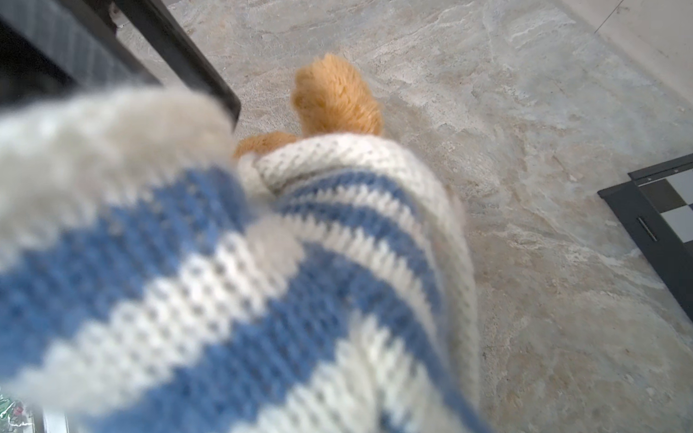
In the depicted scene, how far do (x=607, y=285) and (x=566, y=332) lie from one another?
6.5 cm

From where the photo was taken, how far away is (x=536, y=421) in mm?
297

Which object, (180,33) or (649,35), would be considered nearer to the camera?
(180,33)

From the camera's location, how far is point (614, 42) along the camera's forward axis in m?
0.491

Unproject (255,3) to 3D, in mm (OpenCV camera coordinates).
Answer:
(-146, -313, 471)

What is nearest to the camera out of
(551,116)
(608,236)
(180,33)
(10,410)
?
(180,33)

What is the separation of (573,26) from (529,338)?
0.407 m

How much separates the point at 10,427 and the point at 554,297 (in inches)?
20.57

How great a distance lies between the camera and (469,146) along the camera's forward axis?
398mm

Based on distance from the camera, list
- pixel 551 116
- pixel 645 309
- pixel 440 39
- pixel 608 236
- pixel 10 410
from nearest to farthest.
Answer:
1. pixel 10 410
2. pixel 645 309
3. pixel 608 236
4. pixel 551 116
5. pixel 440 39

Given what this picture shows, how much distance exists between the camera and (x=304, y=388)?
4.9cm

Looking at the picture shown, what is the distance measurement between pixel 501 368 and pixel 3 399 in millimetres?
459

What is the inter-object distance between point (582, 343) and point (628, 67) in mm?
342

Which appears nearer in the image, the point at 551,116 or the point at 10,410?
the point at 10,410

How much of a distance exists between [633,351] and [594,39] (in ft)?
1.216

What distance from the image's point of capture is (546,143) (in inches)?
16.04

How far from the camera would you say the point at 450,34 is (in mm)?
467

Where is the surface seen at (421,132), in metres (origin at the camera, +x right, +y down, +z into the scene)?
(0.086, -0.094, 0.400)

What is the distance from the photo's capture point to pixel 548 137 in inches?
16.21

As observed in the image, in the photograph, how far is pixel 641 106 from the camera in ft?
1.438

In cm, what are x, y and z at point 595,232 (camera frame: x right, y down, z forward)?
(24.8, 1.5, 37.0)

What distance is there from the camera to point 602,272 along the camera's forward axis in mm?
354

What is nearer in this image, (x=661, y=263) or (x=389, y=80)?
(x=661, y=263)
